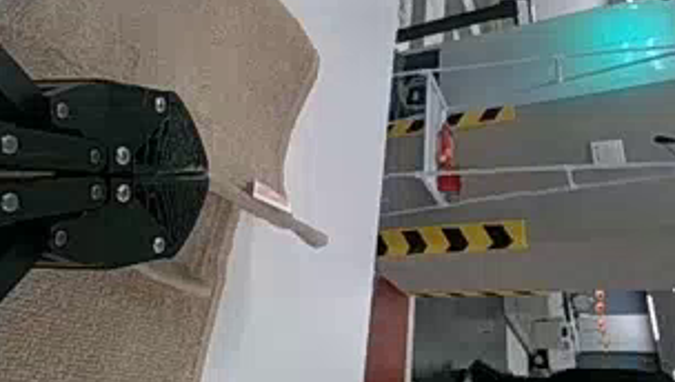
1. How far away does pixel (x=383, y=272) sit from the point where this was shot in feet? Roughly is fine. Answer in JSON.
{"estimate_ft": 8}
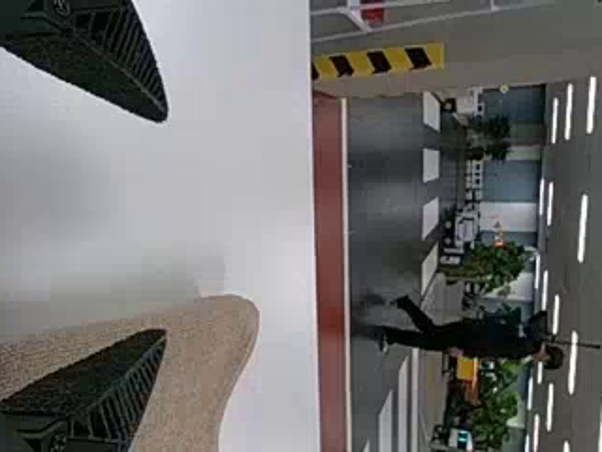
2. How far away does pixel (x=416, y=80) sit from the point where this was shot in feet? Roughly is fine. Answer in JSON.
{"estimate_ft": 7}
